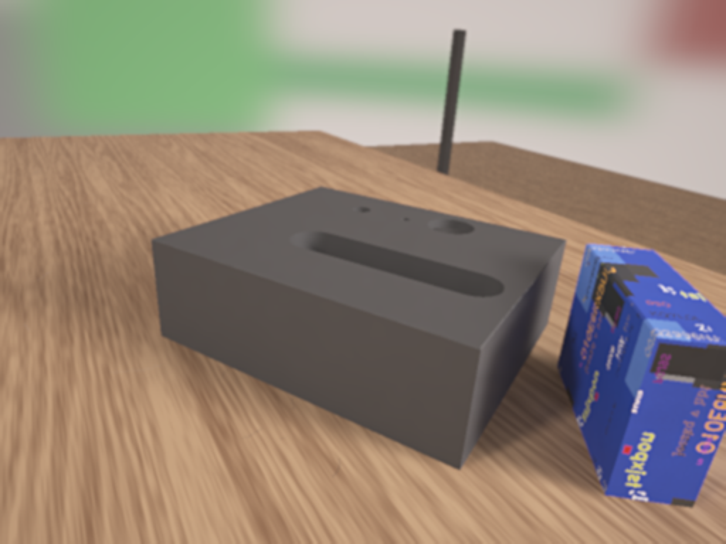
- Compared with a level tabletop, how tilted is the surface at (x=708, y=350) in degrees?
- 89 deg.
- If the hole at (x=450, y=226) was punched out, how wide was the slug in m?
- 0.027 meters.
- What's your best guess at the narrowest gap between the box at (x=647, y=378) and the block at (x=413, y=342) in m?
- 0.014 meters.
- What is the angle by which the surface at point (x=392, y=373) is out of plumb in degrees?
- 0 deg.
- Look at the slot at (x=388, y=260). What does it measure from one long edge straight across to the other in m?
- 0.026 meters.
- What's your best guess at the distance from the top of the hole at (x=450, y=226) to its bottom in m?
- 0.005 meters.
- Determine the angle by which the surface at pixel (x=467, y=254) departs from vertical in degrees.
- 90 deg.
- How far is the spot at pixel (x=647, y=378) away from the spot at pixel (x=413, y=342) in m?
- 0.076 meters.
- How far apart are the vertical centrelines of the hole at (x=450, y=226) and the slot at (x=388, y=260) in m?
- 0.068 meters.
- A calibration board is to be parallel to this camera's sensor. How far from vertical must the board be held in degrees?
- 23 deg.
